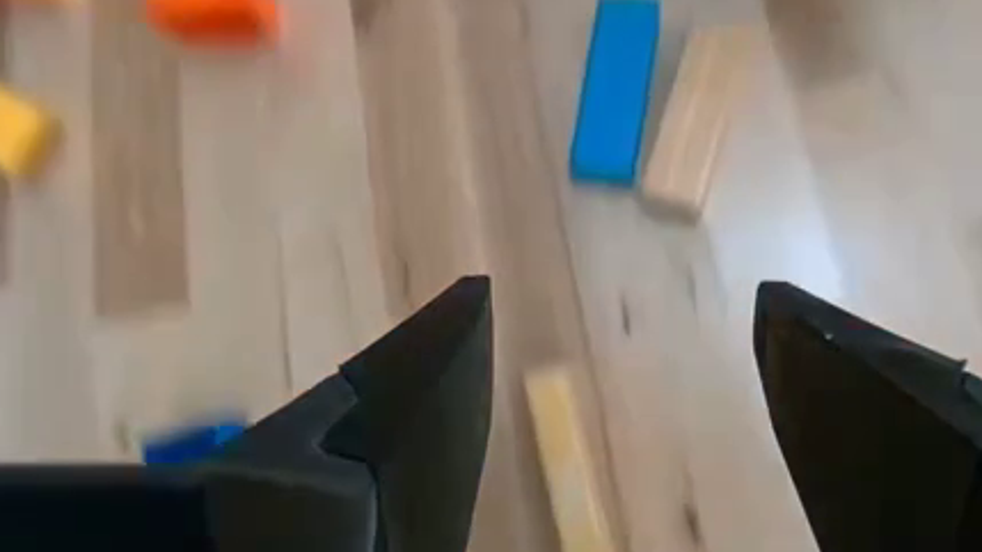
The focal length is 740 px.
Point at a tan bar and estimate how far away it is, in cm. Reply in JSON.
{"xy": [697, 117], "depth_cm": 29.2}
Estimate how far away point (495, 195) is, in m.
0.306
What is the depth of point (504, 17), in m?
0.325
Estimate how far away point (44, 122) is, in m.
0.338
